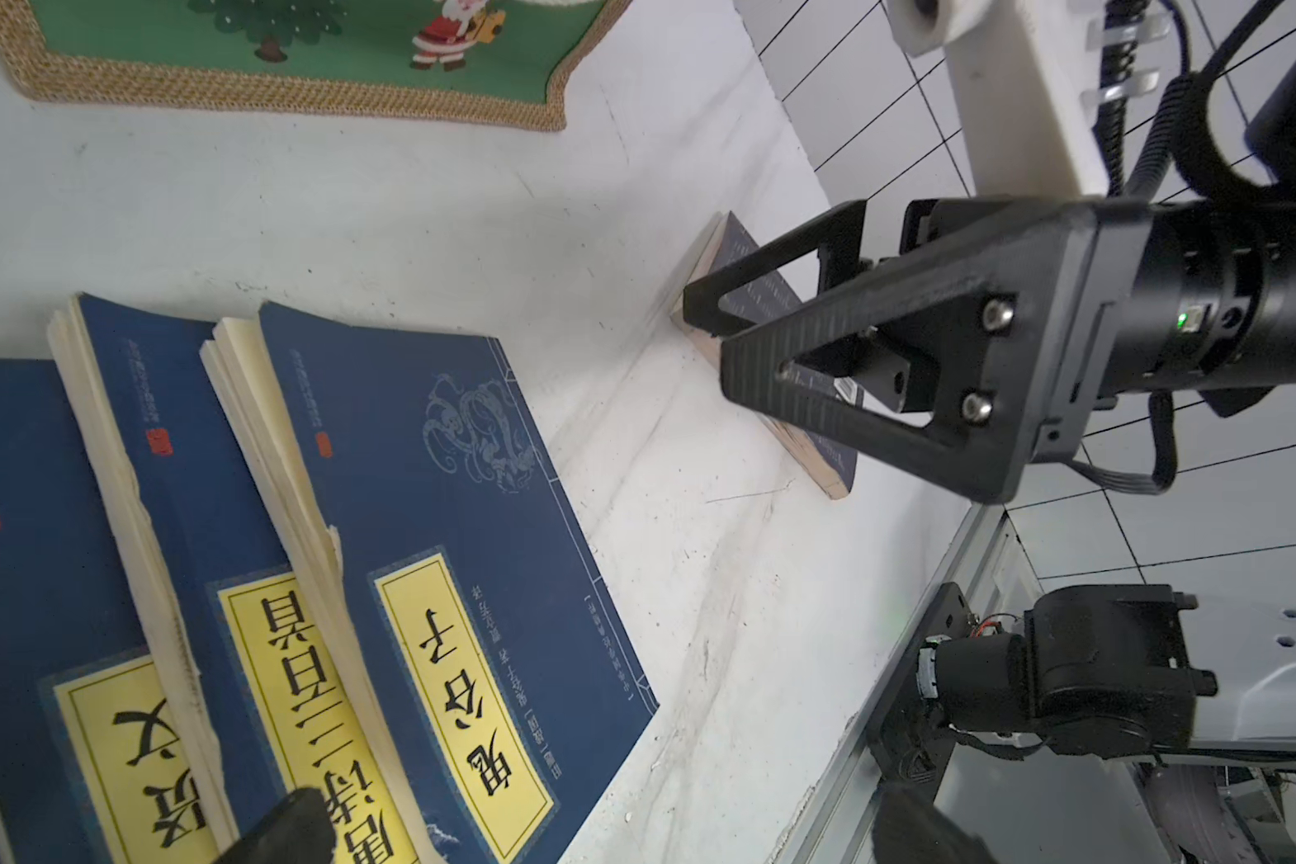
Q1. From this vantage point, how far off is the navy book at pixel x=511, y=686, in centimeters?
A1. 20.0 centimeters

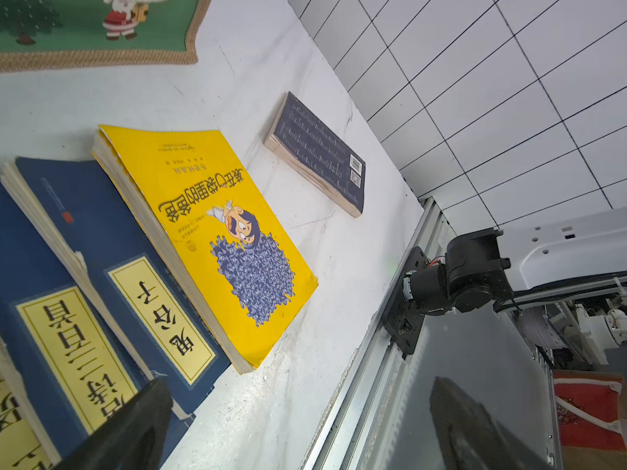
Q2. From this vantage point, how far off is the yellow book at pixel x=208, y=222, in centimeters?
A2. 23.7 centimeters

